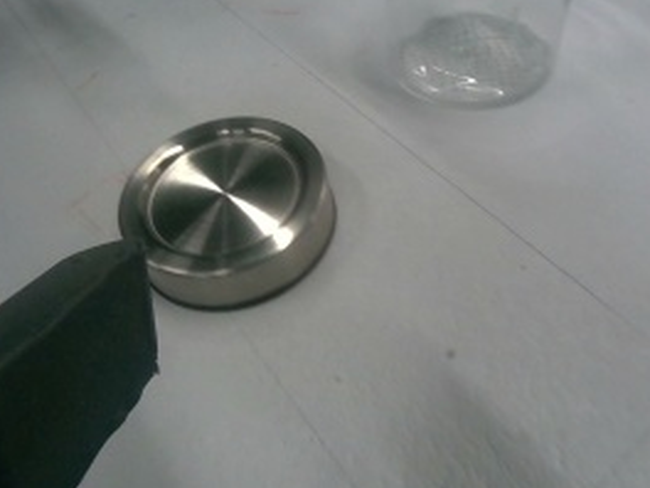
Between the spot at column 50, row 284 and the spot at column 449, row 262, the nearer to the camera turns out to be the spot at column 50, row 284.
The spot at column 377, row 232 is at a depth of 7 inches.
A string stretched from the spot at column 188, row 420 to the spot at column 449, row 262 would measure 4 inches.
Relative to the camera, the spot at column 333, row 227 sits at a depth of 8 inches.
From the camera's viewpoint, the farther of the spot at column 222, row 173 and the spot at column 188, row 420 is the spot at column 222, row 173.
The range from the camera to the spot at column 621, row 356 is 6 inches.
